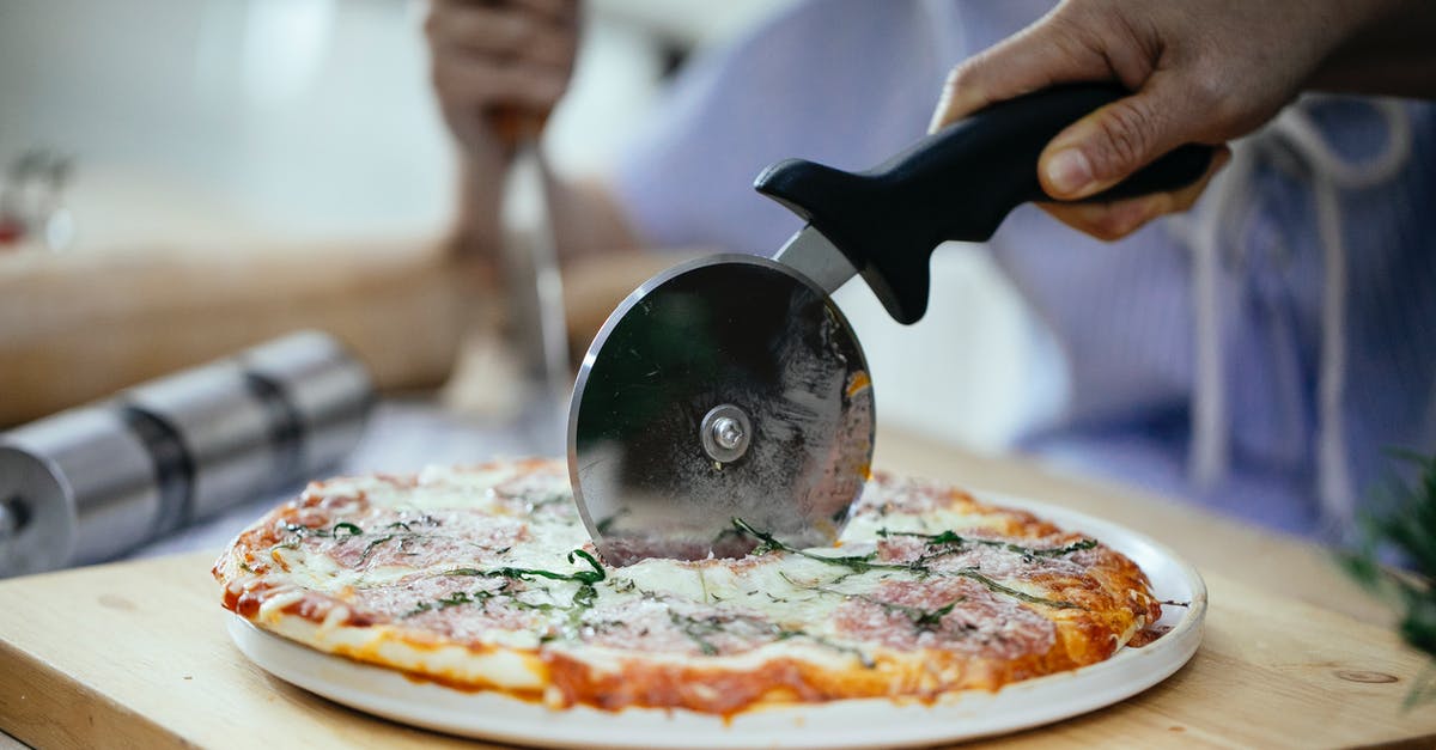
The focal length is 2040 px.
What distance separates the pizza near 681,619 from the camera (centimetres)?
60.0 centimetres.
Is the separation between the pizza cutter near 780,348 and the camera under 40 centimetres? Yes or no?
No.
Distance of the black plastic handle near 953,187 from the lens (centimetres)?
68.1 centimetres.
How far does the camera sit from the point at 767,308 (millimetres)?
659 millimetres.
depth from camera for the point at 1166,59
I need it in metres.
0.695 metres.
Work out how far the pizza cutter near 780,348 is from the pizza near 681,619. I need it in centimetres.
10.7 centimetres.
